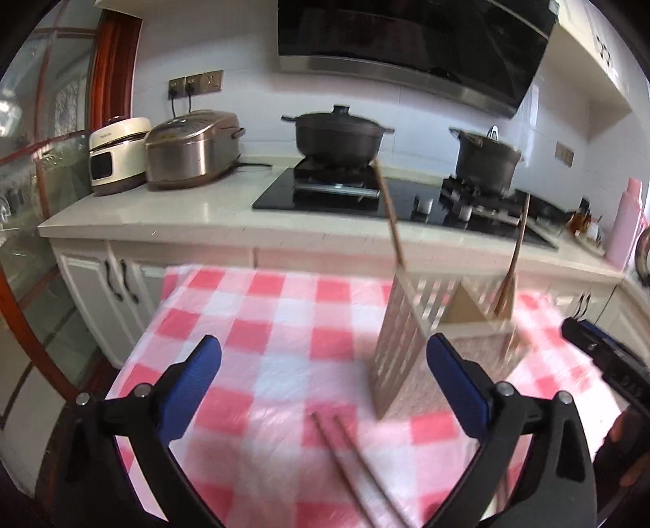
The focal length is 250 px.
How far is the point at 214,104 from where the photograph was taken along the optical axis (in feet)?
2.499

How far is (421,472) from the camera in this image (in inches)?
6.68

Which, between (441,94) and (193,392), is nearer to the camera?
(193,392)

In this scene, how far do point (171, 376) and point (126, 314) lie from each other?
0.719 m

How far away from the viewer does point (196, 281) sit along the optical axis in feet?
1.344

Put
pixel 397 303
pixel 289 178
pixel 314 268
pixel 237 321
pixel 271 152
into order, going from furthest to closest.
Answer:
pixel 271 152 → pixel 289 178 → pixel 314 268 → pixel 237 321 → pixel 397 303

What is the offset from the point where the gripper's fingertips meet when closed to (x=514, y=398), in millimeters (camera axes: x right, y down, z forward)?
(64, 9, -73)

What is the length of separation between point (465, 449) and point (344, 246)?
34.1cm

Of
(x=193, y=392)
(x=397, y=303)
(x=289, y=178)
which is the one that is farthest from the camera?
(x=289, y=178)

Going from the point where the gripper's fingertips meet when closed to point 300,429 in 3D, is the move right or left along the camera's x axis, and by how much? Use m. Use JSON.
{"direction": "left", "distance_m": 0.023}

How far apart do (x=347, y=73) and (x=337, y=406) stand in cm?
90.9

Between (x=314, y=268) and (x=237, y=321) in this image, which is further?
(x=314, y=268)

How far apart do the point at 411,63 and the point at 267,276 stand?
79.6cm

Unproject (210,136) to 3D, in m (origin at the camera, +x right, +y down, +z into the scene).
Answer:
(-0.299, -0.345, 0.549)

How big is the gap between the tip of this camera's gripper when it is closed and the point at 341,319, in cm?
23.8

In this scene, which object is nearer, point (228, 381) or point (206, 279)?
point (228, 381)

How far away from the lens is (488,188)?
0.570m

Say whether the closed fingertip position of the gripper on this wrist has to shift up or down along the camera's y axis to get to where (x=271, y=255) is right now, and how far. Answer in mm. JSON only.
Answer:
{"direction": "up", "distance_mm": 55}

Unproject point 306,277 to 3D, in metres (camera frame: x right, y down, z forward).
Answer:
(-0.031, 0.018, 0.448)

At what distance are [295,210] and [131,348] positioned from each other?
0.750 m

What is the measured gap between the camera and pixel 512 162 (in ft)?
1.698

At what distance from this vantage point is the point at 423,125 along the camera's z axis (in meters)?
0.802

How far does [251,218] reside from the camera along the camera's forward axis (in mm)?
419

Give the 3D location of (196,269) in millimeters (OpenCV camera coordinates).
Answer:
(-245, 4, 440)

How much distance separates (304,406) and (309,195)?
17.11 inches

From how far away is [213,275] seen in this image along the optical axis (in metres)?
0.429

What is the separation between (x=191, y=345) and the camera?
0.290 meters
